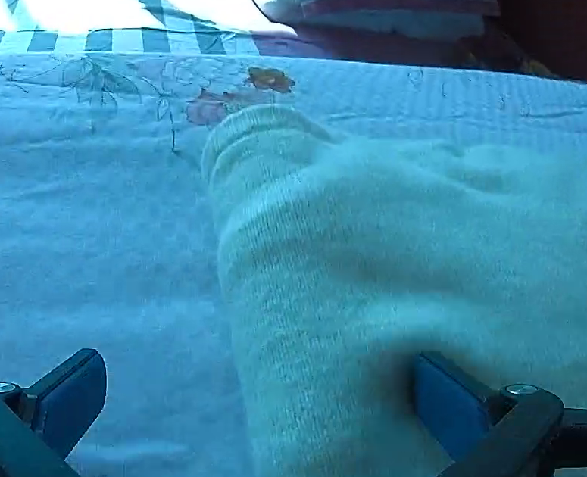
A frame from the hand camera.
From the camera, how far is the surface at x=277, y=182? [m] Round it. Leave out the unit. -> 0.19
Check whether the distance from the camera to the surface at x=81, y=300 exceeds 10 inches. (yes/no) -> no
